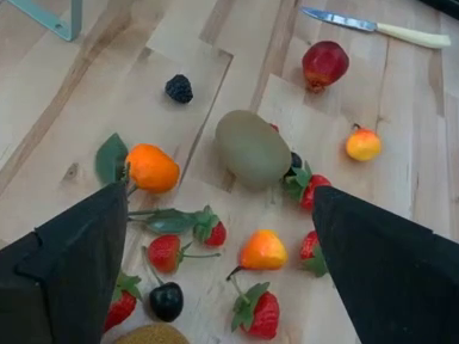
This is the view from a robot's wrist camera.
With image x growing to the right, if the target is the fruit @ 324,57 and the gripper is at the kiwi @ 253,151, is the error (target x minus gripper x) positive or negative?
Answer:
positive
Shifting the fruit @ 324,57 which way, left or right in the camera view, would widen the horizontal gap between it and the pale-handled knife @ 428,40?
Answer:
left
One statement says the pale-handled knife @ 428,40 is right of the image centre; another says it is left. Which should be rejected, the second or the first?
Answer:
the second
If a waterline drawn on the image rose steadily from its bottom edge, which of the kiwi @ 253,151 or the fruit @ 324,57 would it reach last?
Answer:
the fruit
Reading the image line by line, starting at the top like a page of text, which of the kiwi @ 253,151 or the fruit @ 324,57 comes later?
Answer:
the kiwi
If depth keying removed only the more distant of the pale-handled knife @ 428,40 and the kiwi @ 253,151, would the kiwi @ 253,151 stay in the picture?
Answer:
yes
